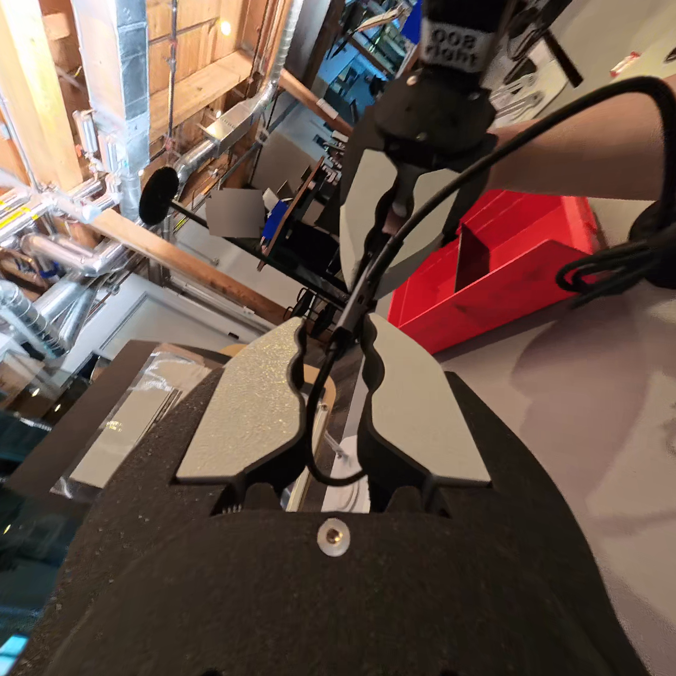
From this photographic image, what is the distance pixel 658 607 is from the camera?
7.45 inches

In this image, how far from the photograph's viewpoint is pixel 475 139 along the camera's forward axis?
0.175m

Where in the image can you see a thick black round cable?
(487, 163)

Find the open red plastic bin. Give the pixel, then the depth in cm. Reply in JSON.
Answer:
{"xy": [457, 314], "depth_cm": 41.8}

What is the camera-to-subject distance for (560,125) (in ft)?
0.777

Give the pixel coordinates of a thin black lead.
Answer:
(311, 420)

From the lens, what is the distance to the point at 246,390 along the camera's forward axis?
0.278 ft

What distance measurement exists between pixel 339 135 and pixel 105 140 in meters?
2.176

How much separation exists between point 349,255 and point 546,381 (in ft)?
0.962

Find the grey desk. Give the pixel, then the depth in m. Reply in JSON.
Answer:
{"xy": [548, 384], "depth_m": 0.324}

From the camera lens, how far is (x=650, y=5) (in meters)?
0.544

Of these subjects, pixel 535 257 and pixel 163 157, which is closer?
pixel 535 257

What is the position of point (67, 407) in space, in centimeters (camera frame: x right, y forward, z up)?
(-375.4, 393.5, -96.5)

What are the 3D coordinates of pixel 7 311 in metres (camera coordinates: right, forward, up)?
(-2.519, 2.162, 0.200)

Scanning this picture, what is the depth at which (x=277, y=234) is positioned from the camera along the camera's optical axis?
2.431m

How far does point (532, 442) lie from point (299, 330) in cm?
32.0

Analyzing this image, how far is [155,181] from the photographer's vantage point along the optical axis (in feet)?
5.683

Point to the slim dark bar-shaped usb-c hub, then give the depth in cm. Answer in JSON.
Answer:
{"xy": [356, 307], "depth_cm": 13.3}

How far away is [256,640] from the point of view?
0.127 feet

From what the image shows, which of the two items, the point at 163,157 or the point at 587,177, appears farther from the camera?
the point at 163,157

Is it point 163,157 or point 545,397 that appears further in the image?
point 163,157

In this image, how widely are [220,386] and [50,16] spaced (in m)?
3.361

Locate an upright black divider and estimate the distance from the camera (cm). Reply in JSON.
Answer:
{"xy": [471, 256], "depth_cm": 47.6}
